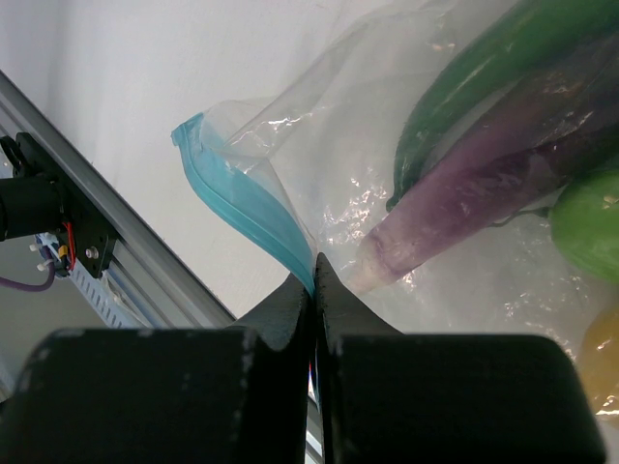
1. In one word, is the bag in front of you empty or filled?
Filled
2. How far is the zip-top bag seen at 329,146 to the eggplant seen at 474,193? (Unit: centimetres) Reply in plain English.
Around 9.3 centimetres, point to point.
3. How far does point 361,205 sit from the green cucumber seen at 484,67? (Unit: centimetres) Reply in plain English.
They're about 9.5 centimetres apart.
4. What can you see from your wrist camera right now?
A black gripper is at the blue edge of a clear plastic bag on a white surface, with purple, green and yellow-orange produce-like items in the bag and metal framing at the left.
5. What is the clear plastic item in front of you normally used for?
Storing food or small items
